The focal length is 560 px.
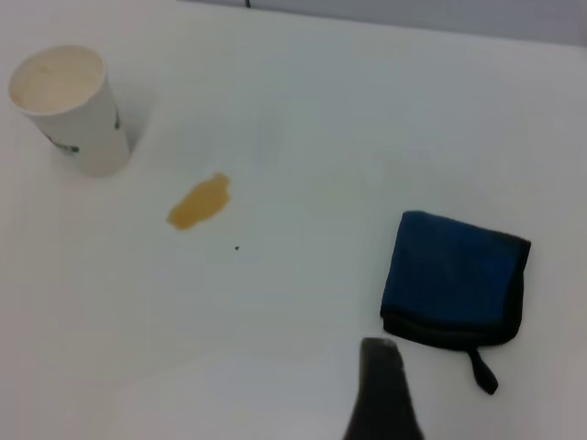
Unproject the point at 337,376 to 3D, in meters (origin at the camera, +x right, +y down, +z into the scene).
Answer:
(0.040, 0.126, 0.465)

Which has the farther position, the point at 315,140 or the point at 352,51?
the point at 352,51

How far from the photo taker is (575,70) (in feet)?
2.06

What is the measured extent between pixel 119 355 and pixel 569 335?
1.253 feet

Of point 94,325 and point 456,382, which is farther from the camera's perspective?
point 94,325

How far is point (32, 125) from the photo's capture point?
2.057ft

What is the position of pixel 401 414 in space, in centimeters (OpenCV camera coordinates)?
(1.8, 3.1, 9.0)

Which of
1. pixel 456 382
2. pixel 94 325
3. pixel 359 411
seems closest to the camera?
pixel 359 411

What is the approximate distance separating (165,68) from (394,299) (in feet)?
1.28

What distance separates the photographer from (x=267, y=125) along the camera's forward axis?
0.61 metres

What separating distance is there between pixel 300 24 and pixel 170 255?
342mm

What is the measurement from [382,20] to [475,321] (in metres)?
0.40

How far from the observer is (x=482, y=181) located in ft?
1.83

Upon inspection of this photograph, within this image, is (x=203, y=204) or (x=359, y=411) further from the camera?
(x=203, y=204)

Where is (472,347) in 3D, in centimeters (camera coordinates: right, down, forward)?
(15.3, 10.2, 46.7)

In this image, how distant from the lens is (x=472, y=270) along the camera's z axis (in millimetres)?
491

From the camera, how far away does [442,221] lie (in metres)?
0.52

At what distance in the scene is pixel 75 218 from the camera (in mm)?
560

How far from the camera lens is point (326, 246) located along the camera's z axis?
1.737 feet

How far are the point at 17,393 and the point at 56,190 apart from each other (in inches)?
8.18

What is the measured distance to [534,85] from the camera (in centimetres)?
61.9

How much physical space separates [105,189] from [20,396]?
212 millimetres

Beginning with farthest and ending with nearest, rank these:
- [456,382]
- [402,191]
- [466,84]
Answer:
[466,84] → [402,191] → [456,382]
